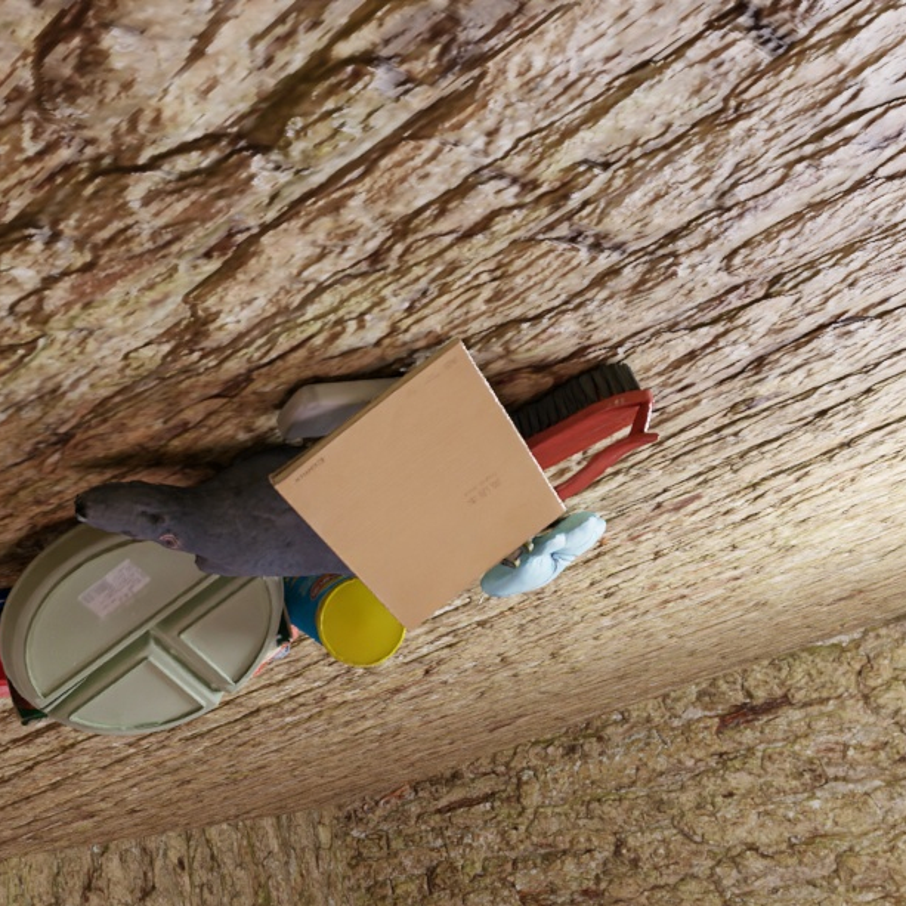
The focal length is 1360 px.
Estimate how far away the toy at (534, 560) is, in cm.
137.7
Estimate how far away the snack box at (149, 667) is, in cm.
117.7
